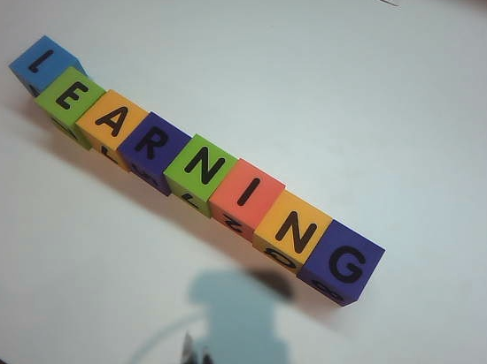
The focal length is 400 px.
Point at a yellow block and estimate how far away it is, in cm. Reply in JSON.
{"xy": [293, 226], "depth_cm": 34.9}
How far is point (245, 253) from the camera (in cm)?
39.3
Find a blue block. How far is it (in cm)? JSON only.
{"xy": [45, 59], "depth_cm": 41.0}
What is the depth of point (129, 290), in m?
0.382
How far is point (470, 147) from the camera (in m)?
0.428
